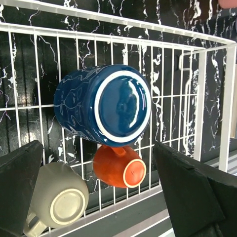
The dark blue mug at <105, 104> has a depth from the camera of 177 millimetres.
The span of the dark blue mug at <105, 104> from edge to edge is 74 millimetres.
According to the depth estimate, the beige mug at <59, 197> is 196 millimetres from the camera.
